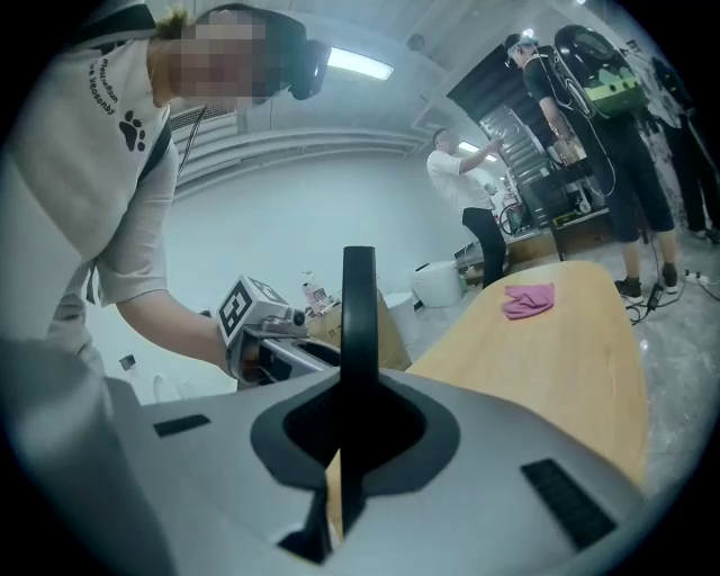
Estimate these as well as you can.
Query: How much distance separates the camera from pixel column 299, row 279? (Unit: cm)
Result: 165.2 cm
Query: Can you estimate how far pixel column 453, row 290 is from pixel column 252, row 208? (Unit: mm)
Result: 2384 mm
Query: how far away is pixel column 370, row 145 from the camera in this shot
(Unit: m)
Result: 2.196 m
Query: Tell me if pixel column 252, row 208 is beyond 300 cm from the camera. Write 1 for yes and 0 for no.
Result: 0
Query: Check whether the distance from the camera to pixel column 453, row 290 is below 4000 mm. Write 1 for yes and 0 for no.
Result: 1
